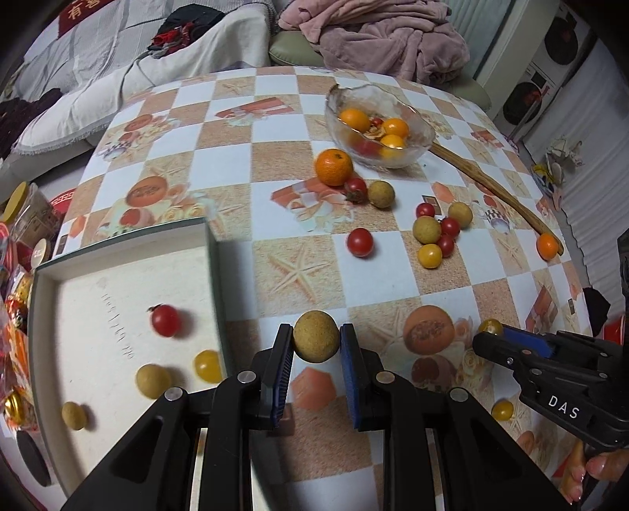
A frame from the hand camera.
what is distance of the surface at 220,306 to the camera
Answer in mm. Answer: I'd estimate 155 millimetres.
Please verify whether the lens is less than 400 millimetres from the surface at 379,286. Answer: Yep.
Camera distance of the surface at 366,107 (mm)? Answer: About 264 millimetres from the camera.
